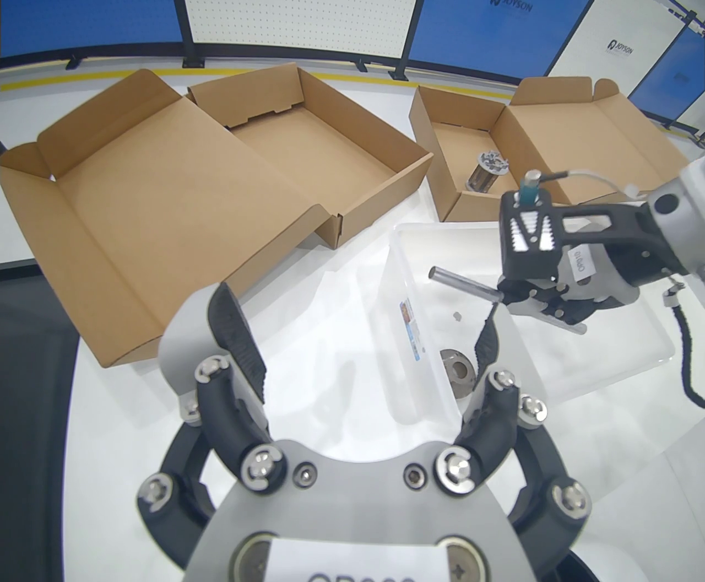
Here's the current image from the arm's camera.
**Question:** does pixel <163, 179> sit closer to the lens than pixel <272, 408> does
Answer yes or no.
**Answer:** No

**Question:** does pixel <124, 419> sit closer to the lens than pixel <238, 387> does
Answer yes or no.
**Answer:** No

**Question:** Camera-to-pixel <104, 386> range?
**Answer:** About 24.6 cm

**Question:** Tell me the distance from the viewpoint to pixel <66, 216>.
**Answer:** About 28.2 cm

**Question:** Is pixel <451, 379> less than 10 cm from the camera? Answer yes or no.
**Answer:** No

